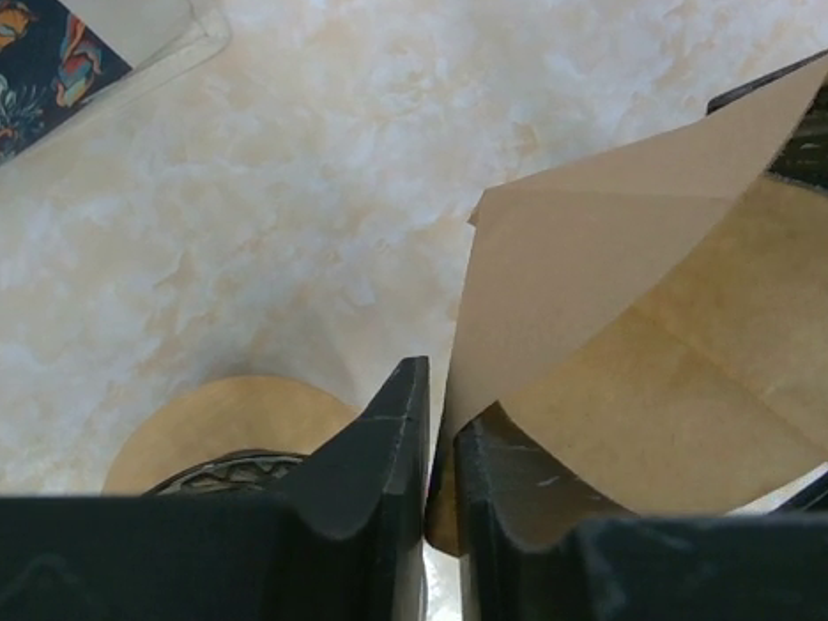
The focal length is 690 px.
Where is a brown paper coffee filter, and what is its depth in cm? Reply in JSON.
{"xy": [276, 414], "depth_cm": 28.1}
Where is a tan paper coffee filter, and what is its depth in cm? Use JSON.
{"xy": [690, 331], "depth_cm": 15.6}
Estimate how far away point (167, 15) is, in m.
0.34
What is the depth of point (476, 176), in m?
0.41
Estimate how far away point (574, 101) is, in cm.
42.3
